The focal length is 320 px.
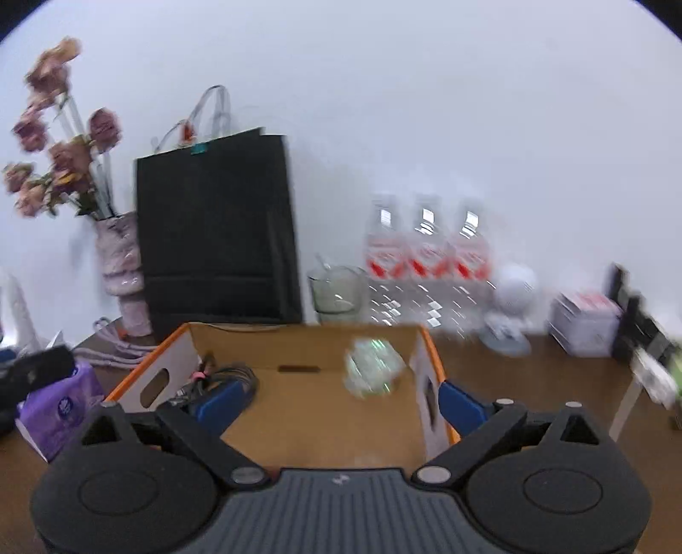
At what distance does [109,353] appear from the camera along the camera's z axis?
46.7 centimetres

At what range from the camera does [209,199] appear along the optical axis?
1.320ft

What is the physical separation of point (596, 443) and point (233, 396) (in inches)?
4.89

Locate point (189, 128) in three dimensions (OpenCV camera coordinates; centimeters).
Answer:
(-24.9, -28.9, 41.1)

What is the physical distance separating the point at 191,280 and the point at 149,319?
0.131 m

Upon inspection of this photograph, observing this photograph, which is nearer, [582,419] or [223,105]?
[582,419]

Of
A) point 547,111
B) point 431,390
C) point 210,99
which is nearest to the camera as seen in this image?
point 431,390

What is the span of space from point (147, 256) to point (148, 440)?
0.472 metres

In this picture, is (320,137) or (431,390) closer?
(431,390)

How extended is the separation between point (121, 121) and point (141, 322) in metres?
0.443

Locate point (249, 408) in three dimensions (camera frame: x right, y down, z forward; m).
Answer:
(-0.114, 0.124, 0.357)

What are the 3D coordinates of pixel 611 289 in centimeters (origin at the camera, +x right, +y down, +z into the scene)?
(48.7, -3.1, 42.4)

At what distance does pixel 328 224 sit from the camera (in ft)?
1.632

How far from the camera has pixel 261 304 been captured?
1.448ft

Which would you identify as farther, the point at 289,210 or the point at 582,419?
the point at 289,210

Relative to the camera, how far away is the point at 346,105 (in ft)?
1.361

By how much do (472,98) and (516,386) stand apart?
422 mm

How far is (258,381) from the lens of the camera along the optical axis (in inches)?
16.02

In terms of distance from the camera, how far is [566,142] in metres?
0.364

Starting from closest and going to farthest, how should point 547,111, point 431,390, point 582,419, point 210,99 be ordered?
point 582,419, point 431,390, point 547,111, point 210,99

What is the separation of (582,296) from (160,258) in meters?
0.705

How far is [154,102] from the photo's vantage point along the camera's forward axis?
44.7 centimetres

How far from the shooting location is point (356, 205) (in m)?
0.476
